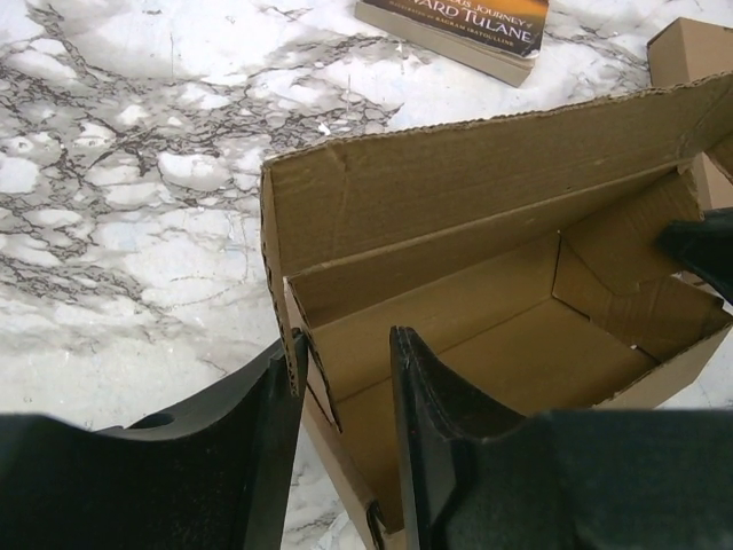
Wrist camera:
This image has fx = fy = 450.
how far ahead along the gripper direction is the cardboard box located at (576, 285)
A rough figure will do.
About 3 inches along the axis.

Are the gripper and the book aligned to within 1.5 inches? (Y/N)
N

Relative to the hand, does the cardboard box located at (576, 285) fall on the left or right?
For the cardboard box located at (576, 285), it's right.

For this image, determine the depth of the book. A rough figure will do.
Its depth is about 12 inches.

